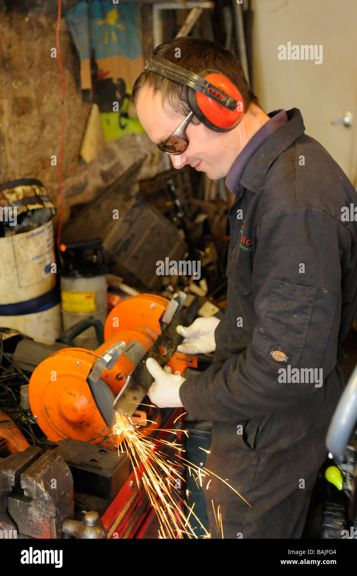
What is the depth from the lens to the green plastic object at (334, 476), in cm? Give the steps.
Edge pixels: (337, 466), (337, 489)
Actual span across the line of sight ≈ 10.2 cm
Span in the image = 489 − 466 = 23 px
Focal length ≈ 480 px
Depth = focal length × actual span / span in the image = 480 × 10.2 / 23 = 212.9 cm
